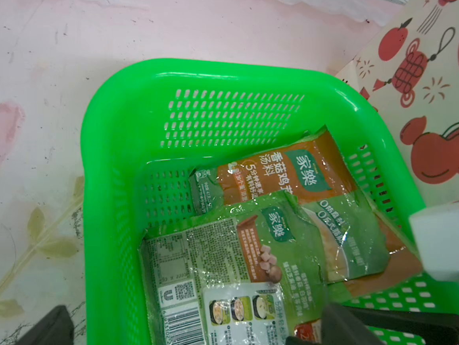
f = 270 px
L/R offset to the packet at pixel [235, 264] from the tips?
right by 0.031 metres
What is the forward (approach-axis) distance from the jaw tips to the packet at pixel [235, 264]?
around 0.098 metres
What is the remaining forward travel for the fingers to reach the small barcode tag at pixel [184, 332]?
around 0.068 metres
